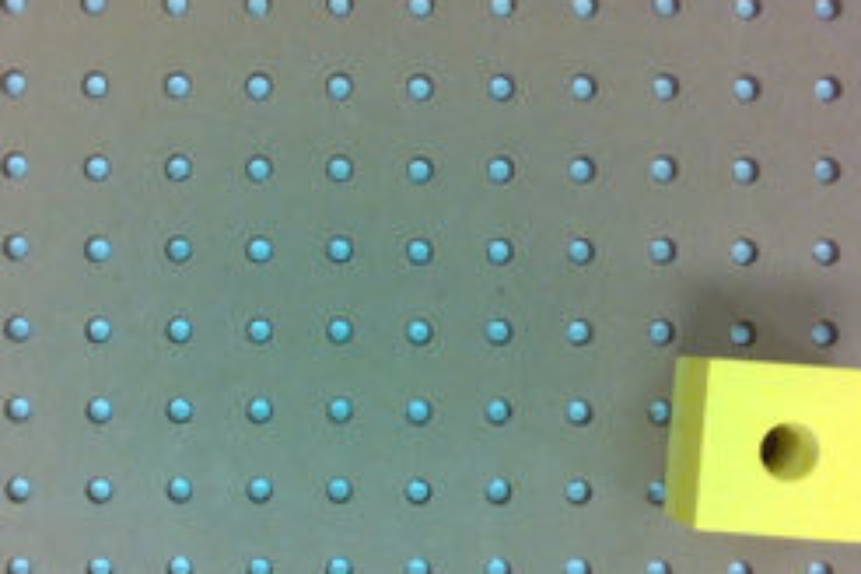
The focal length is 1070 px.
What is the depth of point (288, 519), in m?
0.340
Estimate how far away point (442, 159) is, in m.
0.337
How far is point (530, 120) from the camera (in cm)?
33.7
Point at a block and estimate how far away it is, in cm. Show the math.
Pixel: (775, 449)
Edges: (767, 532), (780, 365)
Size in pixels = sqrt((780 - 767)^2 + (532 - 365)^2) = 168 px
Real size: about 4.8 cm
Depth = focal length * real size / size in pixels = 1070 * 4.8 / 168 = 30.6 cm
